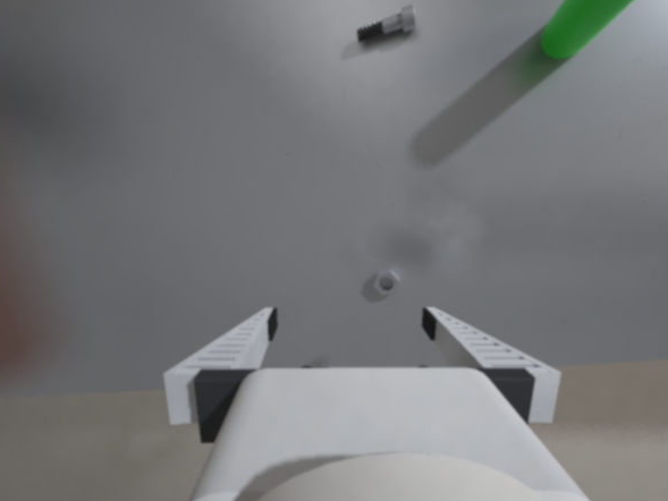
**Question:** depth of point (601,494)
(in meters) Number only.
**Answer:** 0.800

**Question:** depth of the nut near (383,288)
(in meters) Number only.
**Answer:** 0.216

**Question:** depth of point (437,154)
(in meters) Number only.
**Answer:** 0.194

